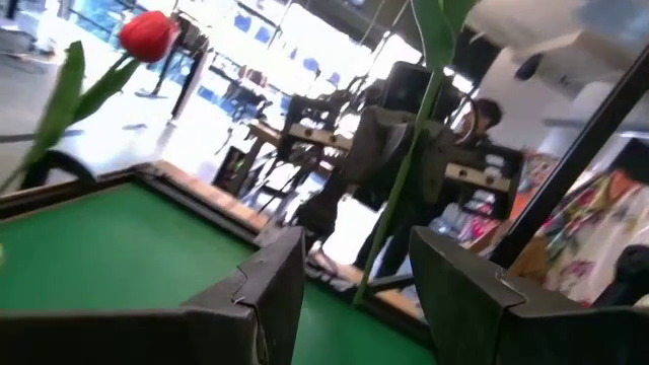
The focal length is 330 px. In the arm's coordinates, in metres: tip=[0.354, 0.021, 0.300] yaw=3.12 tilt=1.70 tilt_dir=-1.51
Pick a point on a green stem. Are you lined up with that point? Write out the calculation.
Green stem: at (398, 187)
Going straight down, the gripper lands: below the picture
Error right in the picture ≈ 0.031 m
Error up in the picture ≈ 0.105 m
Picture right, in the arm's axes = (cos(yaw), sin(yaw)) = (cos(3.12), sin(3.12)) = (-1.000, 0.022)
Picture up, in the arm's axes = (-sin(yaw), cos(yaw)) = (-0.022, -1.000)
Move = error right × picture right + error up × picture up = 0.031 × (-1.000, 0.022) + 0.105 × (-0.022, -1.000) = (-0.033, -0.104) m
Target = tip + move = (0.354, 0.021) + (-0.033, -0.104) = (0.321, -0.083) m
Distance to move = √((-0.033)² + (-0.104)²) = 0.109 m
Lined up (within 0.02 m)? 0.109 ≥ 0.02, so no
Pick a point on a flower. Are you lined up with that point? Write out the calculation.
Flower: at (149, 33)
Going straight down, the gripper lands: below the picture
Error right in the picture ≈ -0.183 m
Error up in the picture ≈ 0.165 m
Picture right, in the arm's axes = (cos(yaw), sin(yaw)) = (cos(3.12), sin(3.12)) = (-1.000, 0.022)
Picture up, in the arm's axes = (-sin(yaw), cos(yaw)) = (-0.022, -1.000)
Move = error right × picture right + error up × picture up = -0.183 × (-1.000, 0.022) + 0.165 × (-0.022, -1.000) = (0.179, -0.169) m
Target = tip + move = (0.354, 0.021) + (0.179, -0.169) = (0.533, -0.148) m
Distance to move = √(0.179² + (-0.169)²) = 0.246 m
Lined up (within 0.02 m)? 0.246 ≥ 0.02, so no
